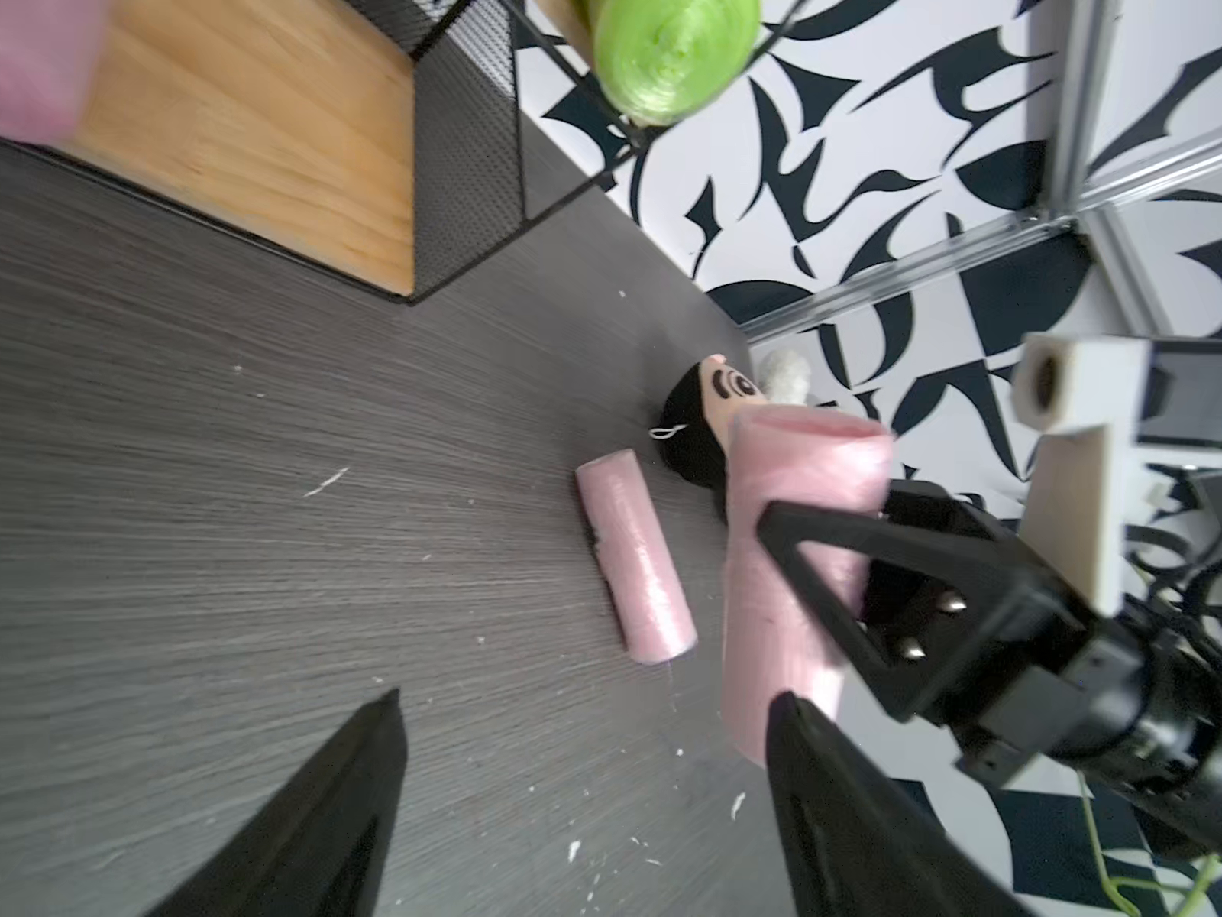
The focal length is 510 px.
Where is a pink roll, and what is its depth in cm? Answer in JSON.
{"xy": [636, 565], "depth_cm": 35.2}
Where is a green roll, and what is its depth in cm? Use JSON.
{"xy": [672, 49], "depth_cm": 14.6}
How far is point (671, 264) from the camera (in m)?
0.651
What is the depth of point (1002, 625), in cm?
16.1
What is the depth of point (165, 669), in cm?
17.1
